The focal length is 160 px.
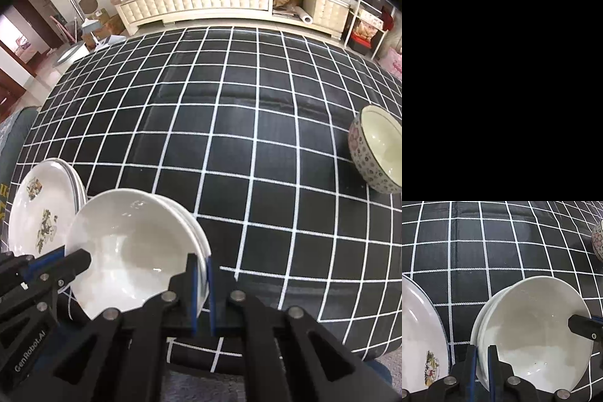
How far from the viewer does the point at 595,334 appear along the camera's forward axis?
0.120 m

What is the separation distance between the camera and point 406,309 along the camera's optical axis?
0.473ft

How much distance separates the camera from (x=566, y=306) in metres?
0.153

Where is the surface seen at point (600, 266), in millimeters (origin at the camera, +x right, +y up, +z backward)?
(206, 74, -283)

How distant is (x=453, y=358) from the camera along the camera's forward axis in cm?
17.0

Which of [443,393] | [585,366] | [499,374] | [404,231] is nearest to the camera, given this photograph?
[443,393]

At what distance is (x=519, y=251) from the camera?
0.234m

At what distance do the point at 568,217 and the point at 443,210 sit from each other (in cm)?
26.0

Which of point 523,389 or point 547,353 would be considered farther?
point 547,353

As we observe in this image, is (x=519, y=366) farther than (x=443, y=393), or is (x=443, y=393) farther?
(x=519, y=366)

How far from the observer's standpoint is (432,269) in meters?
0.192

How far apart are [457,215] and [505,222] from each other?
0.081 m

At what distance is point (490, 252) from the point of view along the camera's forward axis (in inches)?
8.69

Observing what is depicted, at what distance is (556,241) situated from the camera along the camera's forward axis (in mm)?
263

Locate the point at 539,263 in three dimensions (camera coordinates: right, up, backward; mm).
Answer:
(58, 58, -238)

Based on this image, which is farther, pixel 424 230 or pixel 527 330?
pixel 424 230

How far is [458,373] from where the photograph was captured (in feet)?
0.275

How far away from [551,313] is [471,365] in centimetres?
10.4

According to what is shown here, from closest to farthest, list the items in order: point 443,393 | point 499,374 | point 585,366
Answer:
point 443,393 → point 499,374 → point 585,366

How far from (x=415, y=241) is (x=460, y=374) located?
199 mm

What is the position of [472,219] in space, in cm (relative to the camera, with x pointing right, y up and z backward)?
(-4.5, 13.1, -23.0)

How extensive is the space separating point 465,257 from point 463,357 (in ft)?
0.426

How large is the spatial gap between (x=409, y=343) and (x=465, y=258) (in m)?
0.130
